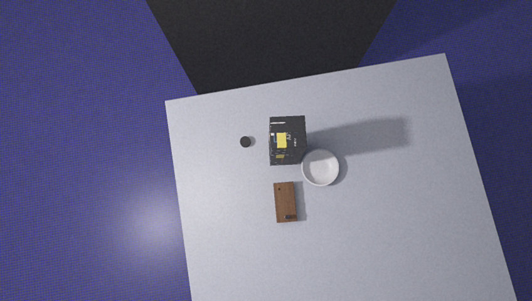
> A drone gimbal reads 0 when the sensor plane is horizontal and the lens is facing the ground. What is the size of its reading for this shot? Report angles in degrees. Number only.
11
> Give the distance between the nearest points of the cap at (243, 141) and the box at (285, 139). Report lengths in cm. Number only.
3.8
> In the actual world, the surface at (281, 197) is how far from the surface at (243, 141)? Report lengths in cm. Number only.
14.4
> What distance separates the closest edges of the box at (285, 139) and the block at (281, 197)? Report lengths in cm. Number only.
3.7
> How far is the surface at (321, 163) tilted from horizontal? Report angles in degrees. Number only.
1
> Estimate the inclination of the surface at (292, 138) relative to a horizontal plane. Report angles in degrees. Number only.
0
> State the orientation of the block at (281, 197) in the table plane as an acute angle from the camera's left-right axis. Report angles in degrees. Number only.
85
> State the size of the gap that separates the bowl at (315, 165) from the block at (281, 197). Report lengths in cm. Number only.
2.4
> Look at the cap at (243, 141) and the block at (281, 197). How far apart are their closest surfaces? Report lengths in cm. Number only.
9.6
